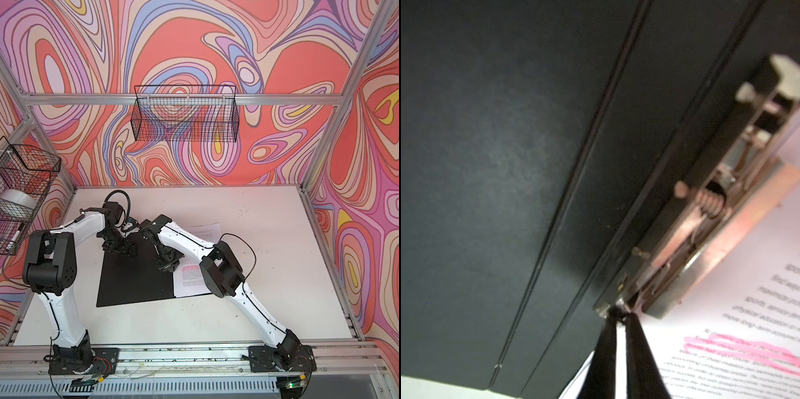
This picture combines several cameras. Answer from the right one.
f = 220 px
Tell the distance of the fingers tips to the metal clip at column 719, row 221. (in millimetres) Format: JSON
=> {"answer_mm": 61}
